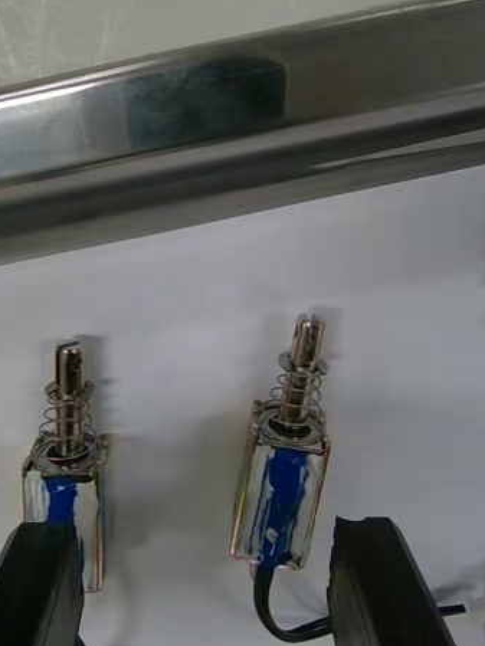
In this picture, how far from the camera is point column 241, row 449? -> 0.127 metres
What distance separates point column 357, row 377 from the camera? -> 0.123 metres
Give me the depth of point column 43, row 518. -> 0.114 metres
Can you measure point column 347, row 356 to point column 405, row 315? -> 0.014 metres
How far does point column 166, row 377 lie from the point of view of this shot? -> 0.119 metres
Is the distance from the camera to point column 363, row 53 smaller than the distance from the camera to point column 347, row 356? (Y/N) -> Y
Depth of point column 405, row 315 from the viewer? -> 0.118 metres
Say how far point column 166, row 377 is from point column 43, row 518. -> 0.037 metres
